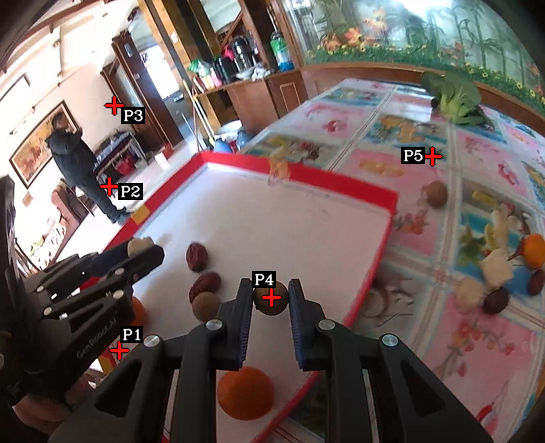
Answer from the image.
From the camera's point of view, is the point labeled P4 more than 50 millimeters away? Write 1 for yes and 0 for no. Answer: 1
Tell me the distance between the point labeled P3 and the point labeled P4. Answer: around 5047 millimeters
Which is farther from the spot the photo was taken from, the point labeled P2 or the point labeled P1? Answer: the point labeled P2
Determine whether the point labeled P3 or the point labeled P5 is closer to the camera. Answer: the point labeled P5
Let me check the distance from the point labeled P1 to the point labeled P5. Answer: around 408 millimeters
